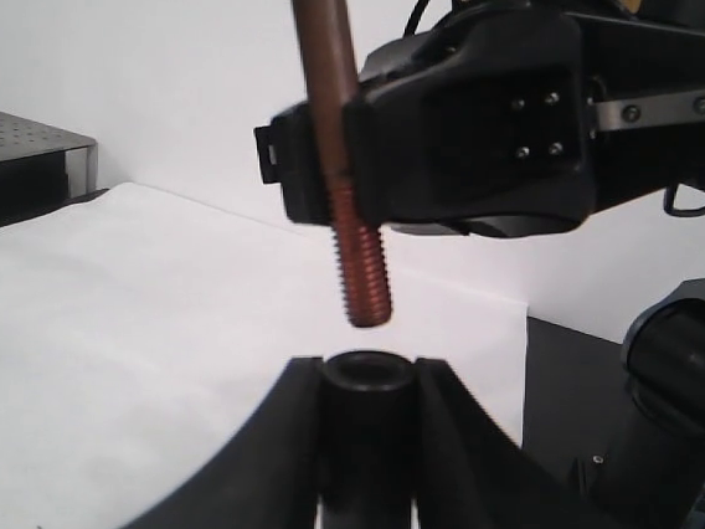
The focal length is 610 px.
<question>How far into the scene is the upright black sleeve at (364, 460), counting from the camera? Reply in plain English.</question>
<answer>It's roughly 10.5 centimeters from the lens.</answer>
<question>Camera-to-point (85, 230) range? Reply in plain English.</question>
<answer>That's 70.7 centimeters.</answer>
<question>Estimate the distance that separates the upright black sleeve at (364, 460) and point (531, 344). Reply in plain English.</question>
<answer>My estimate is 61.4 centimeters.</answer>
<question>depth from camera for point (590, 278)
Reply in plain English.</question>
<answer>Its depth is about 70.1 centimeters.</answer>
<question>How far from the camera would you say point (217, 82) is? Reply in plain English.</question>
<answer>I'd estimate 74.1 centimeters.</answer>
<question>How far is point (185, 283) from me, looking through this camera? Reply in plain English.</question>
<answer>About 63.9 centimeters from the camera.</answer>
